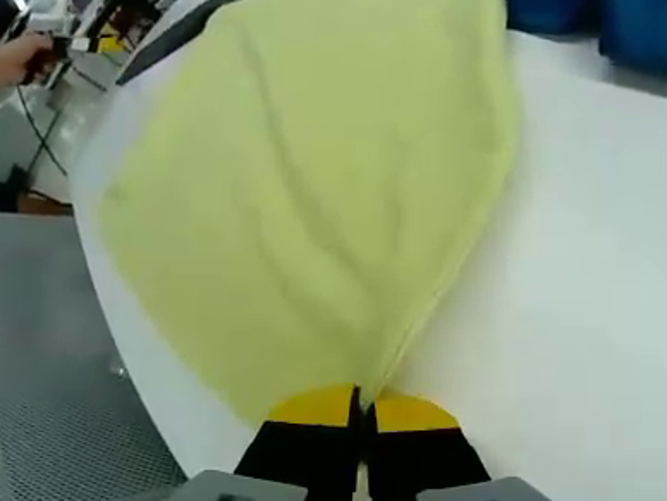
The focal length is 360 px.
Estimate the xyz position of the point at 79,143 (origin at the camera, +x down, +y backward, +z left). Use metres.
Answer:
(-0.184, -0.534, 0.474)

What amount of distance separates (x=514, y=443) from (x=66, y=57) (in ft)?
2.238

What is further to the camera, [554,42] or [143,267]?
[143,267]

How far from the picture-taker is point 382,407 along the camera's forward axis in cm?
9.9

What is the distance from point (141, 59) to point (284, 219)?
21.14 inches

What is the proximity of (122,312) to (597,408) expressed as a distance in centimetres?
28.1

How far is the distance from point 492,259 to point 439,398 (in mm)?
51

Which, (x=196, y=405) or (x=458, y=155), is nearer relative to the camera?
(x=458, y=155)

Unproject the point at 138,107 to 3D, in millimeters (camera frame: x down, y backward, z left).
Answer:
(-172, -383, 247)

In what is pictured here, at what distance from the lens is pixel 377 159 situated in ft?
0.492

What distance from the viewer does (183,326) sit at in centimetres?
18.7

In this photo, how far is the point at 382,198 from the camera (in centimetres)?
14.2

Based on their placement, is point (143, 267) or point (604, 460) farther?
point (143, 267)

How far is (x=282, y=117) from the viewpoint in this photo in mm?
194

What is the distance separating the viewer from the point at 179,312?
19.2 centimetres

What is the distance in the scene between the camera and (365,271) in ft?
0.448

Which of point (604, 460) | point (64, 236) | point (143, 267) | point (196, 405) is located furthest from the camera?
point (64, 236)

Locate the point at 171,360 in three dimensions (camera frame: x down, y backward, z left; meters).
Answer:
(0.064, -0.187, 0.093)

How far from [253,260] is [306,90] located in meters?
0.100

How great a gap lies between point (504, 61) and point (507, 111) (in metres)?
0.028

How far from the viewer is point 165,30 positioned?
488 mm

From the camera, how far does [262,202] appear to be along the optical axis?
0.180m

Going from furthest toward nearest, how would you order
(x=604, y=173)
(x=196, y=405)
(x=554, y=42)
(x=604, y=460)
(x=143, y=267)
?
(x=143, y=267) > (x=196, y=405) > (x=554, y=42) > (x=604, y=173) > (x=604, y=460)
